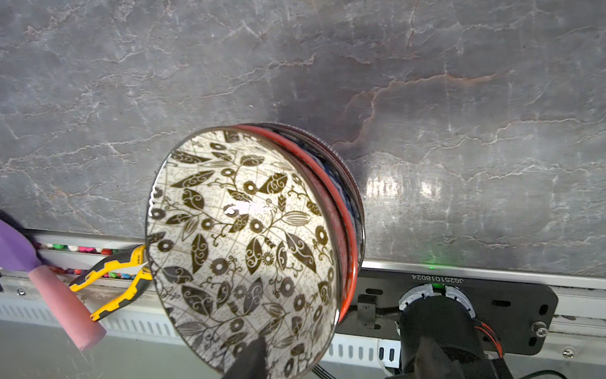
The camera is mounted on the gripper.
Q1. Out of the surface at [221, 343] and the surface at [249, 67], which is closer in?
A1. surface at [221, 343]

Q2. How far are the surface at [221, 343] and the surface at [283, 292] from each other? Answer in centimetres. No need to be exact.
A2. 4

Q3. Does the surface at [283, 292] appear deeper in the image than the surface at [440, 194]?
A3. No

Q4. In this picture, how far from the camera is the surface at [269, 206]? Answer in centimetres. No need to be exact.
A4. 18

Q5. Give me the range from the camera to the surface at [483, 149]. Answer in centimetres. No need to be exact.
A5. 18

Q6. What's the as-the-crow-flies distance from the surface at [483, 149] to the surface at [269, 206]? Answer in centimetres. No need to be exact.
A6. 16

